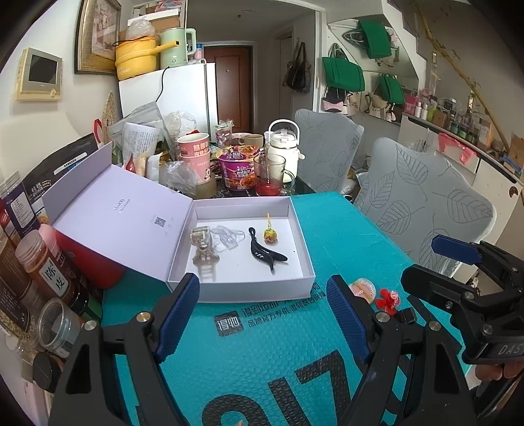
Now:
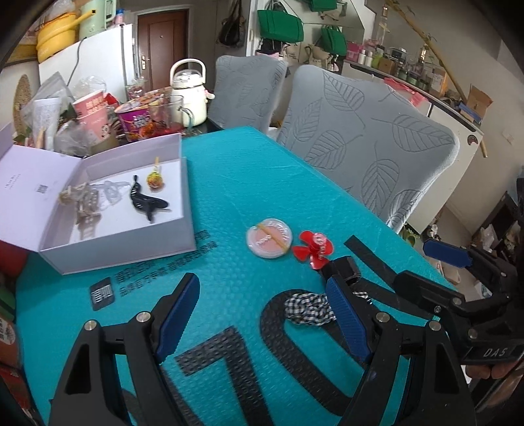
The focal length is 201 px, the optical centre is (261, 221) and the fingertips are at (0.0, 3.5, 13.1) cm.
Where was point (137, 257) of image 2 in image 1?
[262, 298]
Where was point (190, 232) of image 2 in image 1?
[310, 286]
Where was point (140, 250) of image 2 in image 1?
[267, 294]
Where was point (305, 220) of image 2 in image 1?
[382, 280]
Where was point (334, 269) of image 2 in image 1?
[402, 316]
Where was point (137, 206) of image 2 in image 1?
[257, 256]
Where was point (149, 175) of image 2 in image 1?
[266, 230]
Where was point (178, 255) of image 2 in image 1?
[297, 300]
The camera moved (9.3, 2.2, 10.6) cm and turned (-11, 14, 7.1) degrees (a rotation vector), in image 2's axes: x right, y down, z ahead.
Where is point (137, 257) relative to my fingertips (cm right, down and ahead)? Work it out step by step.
Same point in image 1: (262, 298)
Lens distortion: too large to triangulate
Depth: about 20.8 cm
Right of the camera: about -15.0 cm
Down from the camera: about 4.3 cm
Offset = (right, down, depth) - fingertips = (-15.0, 4.3, 20.8) - (0.0, 3.5, 13.1) = (-15.0, 0.8, 7.7) cm
Between the fingers? no
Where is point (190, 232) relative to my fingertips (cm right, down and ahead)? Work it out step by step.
Same point in image 1: (310, 286)
Lens distortion: too large to triangulate
Depth: about 22.5 cm
Right of the camera: about -8.2 cm
Down from the camera: about 1.3 cm
Offset = (right, down, depth) - fingertips = (-8.2, 1.3, 22.5) - (0.0, 3.5, 13.1) = (-8.2, -2.2, 9.4) cm
Between the fingers? no
